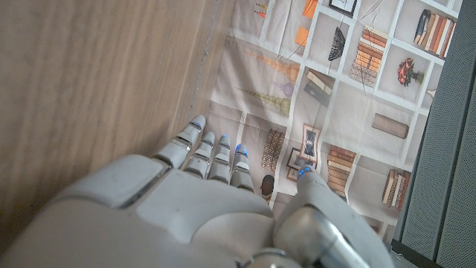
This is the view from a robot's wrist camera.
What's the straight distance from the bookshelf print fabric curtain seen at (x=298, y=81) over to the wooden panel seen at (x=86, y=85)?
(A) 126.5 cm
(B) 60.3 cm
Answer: (B) 60.3 cm
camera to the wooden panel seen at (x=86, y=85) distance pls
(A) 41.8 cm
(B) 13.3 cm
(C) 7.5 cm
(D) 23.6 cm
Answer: (C) 7.5 cm
